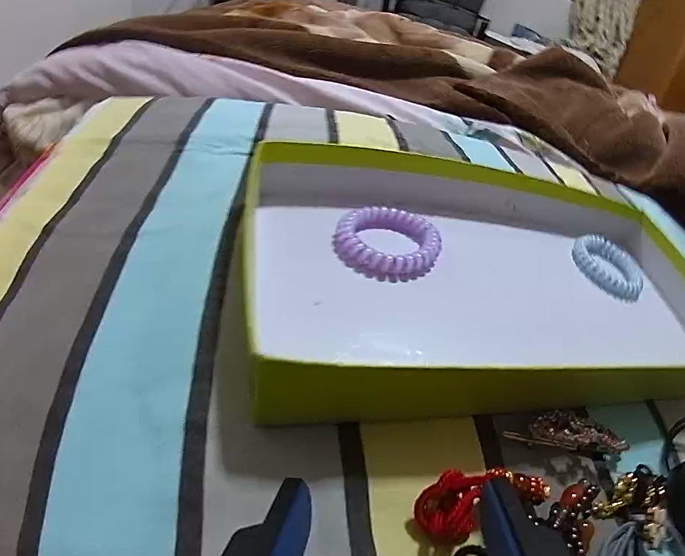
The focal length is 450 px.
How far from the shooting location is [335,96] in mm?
519

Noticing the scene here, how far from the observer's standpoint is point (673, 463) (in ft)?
0.497

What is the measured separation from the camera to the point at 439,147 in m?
0.341

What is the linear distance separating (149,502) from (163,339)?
0.064m

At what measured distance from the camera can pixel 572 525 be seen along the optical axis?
0.354 ft

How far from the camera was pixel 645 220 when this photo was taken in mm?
284

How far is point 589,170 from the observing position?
1.768ft

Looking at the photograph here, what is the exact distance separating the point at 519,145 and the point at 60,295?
0.549 m

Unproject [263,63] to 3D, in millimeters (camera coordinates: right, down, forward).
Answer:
(-121, -322, 608)

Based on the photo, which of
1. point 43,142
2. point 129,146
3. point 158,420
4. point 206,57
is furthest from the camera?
point 206,57

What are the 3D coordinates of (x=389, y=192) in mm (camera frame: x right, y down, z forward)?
(26, -50, 257)

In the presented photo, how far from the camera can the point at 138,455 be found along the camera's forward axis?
123mm

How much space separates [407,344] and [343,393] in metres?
0.052

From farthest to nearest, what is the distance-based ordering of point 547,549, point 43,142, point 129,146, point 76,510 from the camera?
point 43,142 → point 129,146 → point 76,510 → point 547,549

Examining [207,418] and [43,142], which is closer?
[207,418]

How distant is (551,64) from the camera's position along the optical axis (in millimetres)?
696

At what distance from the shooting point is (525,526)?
0.253 ft

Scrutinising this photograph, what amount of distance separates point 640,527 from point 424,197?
0.208 m

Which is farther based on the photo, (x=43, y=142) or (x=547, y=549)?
(x=43, y=142)

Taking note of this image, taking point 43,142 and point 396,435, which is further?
point 43,142

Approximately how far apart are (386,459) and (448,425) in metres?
0.028

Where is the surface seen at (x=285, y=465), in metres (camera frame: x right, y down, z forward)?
(-0.019, 0.057, 0.130)

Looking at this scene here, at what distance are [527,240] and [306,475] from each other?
0.201 m
